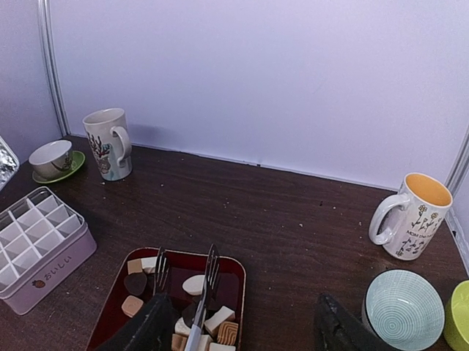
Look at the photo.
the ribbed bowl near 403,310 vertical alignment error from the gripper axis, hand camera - 16.8 cm down
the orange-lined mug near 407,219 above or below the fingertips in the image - above
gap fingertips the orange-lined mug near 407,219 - 31.4 cm
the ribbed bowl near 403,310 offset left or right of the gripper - 21.0 cm right
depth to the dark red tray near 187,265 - 32.3 cm
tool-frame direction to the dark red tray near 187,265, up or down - down
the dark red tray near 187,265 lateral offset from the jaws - 7.1 cm left
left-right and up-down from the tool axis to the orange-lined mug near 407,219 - 23.9 cm right / 9.0 cm down
